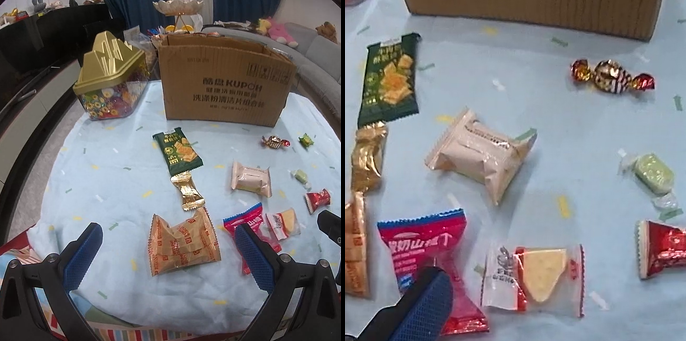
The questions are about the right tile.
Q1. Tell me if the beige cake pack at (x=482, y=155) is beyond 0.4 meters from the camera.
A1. No

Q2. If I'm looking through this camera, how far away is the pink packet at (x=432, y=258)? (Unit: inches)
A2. 7.4 inches

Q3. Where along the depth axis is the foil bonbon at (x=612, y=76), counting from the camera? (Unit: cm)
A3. 24.1 centimeters

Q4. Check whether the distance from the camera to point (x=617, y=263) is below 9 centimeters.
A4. No

